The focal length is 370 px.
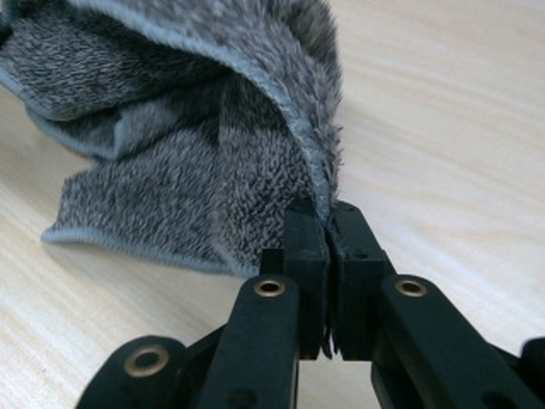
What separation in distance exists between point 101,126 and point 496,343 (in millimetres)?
214

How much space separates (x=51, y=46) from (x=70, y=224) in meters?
0.083

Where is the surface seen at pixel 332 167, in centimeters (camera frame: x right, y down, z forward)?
(1.9, -1.1, 11.3)

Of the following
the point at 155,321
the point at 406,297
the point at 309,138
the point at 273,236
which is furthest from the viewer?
the point at 155,321

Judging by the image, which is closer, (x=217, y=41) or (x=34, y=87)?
(x=217, y=41)

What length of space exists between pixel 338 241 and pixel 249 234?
61 mm

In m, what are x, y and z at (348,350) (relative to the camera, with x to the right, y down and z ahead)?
(0.017, 0.032, 0.080)

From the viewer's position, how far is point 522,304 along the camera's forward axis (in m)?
0.157

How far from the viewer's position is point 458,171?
0.198 meters

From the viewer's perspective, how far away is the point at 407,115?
22.3 centimetres

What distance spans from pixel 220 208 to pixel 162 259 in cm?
3.8

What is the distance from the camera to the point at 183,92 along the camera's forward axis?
195 mm

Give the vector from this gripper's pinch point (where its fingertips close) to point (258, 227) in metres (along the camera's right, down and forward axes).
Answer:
(-0.019, 0.002, 0.028)

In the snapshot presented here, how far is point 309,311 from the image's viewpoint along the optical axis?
0.259 ft

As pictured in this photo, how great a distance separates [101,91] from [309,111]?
11.7 cm

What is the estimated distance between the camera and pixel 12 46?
17.8 cm

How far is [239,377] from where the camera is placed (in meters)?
0.052

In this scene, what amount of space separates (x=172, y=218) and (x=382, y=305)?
12.6 centimetres

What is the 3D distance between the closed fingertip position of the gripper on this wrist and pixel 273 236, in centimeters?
2.9

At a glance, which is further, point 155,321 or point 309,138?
point 155,321

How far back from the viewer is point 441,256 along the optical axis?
0.170 meters

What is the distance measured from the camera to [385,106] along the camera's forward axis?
22.7 cm

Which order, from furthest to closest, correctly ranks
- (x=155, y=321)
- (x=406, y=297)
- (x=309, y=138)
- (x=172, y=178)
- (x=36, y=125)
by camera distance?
1. (x=36, y=125)
2. (x=172, y=178)
3. (x=155, y=321)
4. (x=309, y=138)
5. (x=406, y=297)

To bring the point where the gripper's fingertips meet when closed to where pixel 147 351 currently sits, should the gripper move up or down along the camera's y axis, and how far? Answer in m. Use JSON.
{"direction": "down", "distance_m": 0.017}

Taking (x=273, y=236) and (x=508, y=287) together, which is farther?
(x=508, y=287)

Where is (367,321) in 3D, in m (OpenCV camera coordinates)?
(0.020, 0.025, 0.079)

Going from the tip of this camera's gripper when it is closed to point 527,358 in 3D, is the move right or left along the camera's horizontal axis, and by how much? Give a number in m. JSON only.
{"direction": "right", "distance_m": 0.027}
